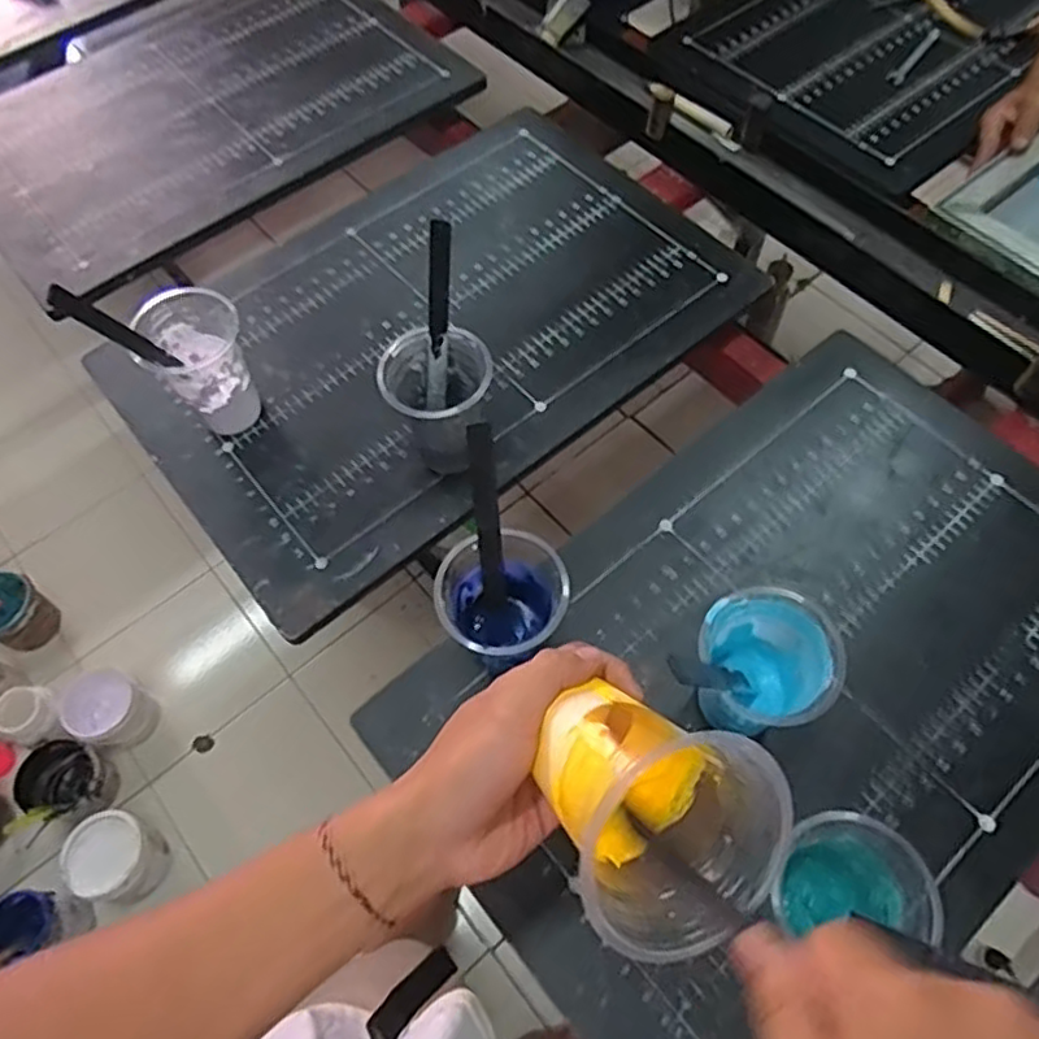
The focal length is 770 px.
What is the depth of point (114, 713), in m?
1.29
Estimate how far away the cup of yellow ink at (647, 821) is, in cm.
32.7
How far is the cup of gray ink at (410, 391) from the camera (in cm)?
65.3
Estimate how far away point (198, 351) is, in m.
0.64
